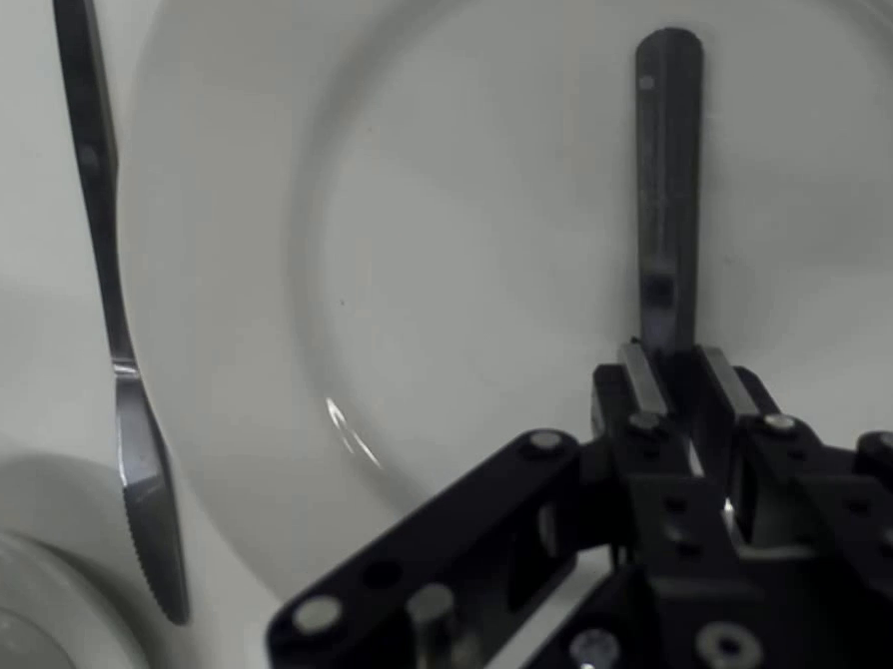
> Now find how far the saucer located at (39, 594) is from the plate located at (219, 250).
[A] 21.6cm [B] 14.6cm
B
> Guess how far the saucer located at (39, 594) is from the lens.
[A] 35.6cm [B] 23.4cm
B
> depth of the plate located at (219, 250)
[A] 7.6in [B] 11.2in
A
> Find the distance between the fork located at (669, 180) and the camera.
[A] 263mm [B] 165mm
B
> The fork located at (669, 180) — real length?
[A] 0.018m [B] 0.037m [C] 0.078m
C
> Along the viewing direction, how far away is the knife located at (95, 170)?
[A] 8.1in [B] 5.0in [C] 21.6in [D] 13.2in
A
